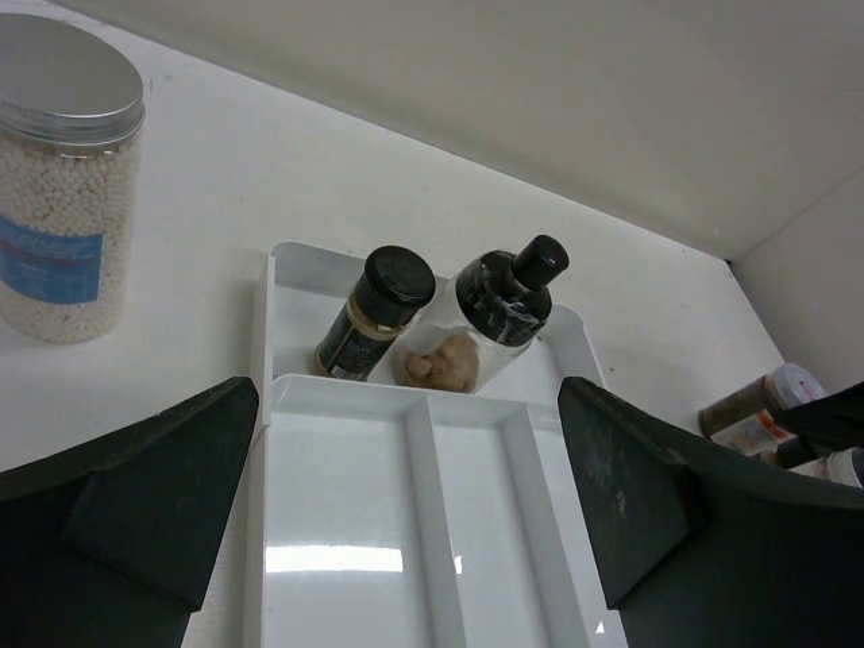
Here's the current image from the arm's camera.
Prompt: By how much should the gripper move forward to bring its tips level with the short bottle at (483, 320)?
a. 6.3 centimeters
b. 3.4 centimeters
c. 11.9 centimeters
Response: c.

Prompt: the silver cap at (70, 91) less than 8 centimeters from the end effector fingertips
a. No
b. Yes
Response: a.

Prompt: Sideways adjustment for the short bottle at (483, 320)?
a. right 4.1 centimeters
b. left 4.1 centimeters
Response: a.

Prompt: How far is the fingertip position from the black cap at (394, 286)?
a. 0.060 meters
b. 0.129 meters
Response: b.

